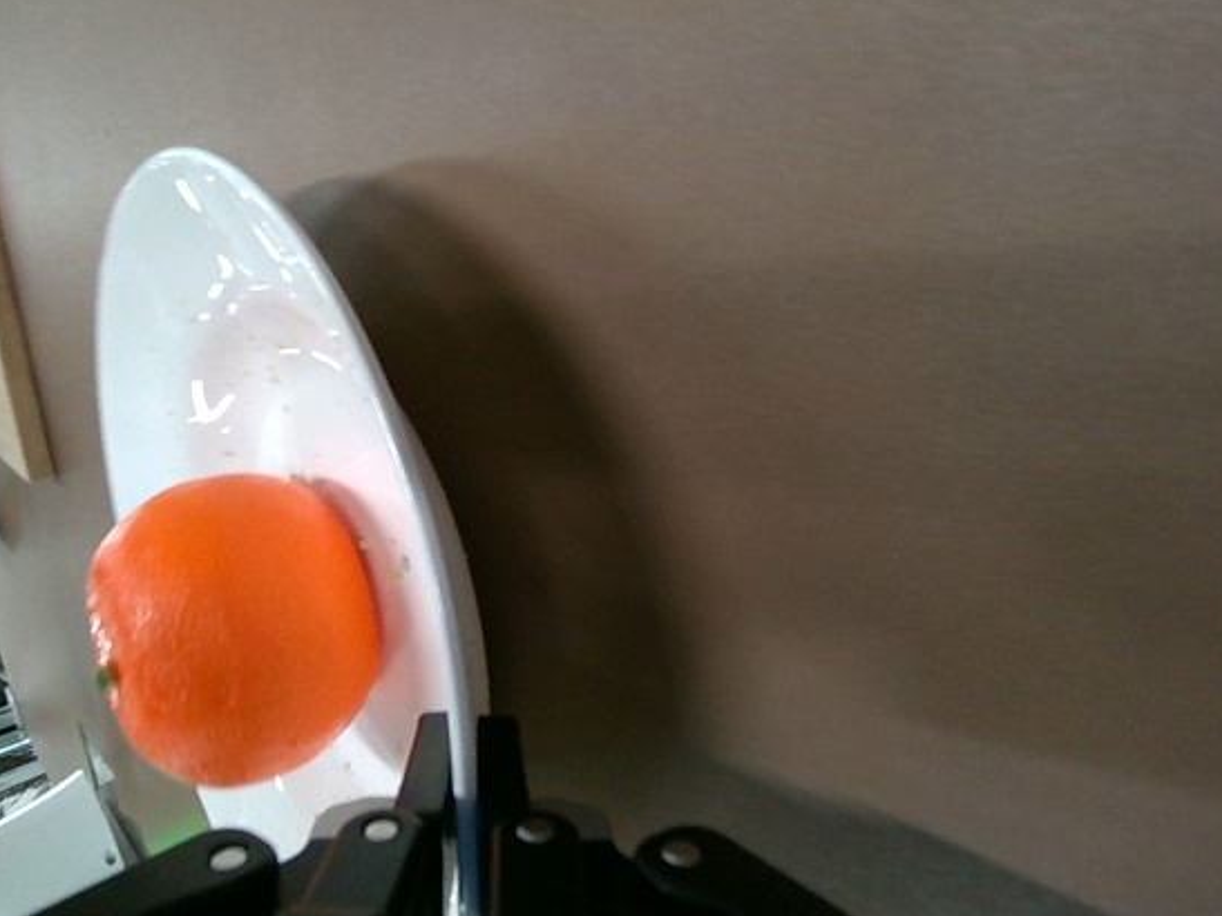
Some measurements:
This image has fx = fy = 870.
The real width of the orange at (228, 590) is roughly 60 mm.
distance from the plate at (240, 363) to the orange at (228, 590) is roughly 70 mm
